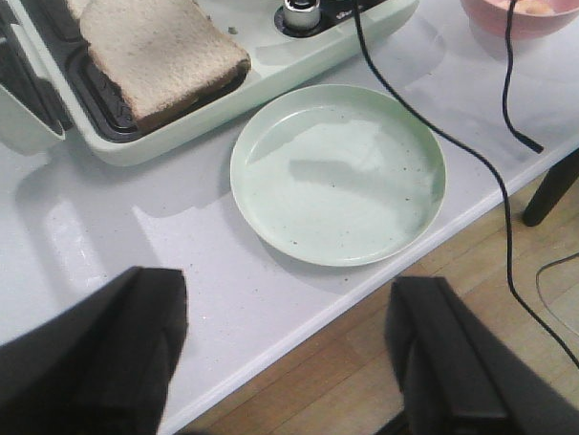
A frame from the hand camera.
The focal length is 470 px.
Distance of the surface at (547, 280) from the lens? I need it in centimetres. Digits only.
117.8
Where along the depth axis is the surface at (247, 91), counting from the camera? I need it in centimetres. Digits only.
40.2
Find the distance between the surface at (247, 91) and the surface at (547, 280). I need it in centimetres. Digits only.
106.3
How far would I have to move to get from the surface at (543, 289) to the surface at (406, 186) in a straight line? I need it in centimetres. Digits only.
94.3
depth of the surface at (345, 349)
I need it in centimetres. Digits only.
110.4
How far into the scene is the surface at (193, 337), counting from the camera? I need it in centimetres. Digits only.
36.2
